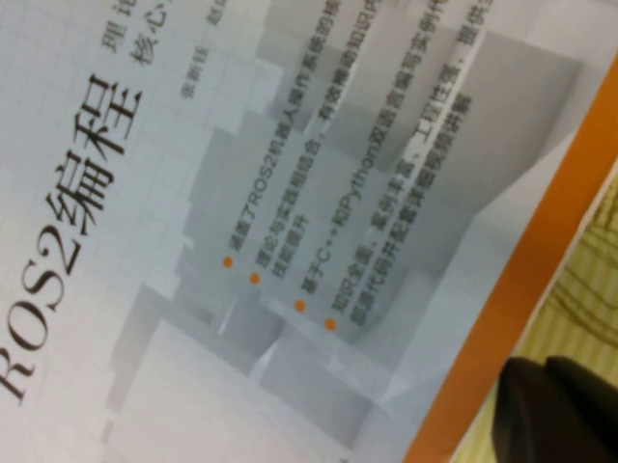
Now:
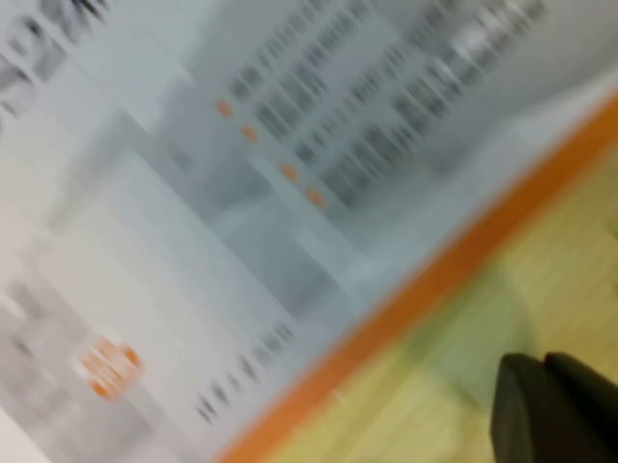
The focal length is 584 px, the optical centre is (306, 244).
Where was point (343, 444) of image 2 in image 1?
out of view
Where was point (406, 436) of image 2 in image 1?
out of view
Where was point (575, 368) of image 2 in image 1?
on the gripper
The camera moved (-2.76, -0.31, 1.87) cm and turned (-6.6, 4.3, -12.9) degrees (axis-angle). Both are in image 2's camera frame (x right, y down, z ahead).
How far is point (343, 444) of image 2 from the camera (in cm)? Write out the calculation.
Match in image 1: out of view, so can't triangulate
Estimated depth ≈ 13.8 cm
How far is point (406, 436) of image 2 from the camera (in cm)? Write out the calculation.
Match in image 1: out of view, so can't triangulate
Estimated depth ≈ 13.3 cm
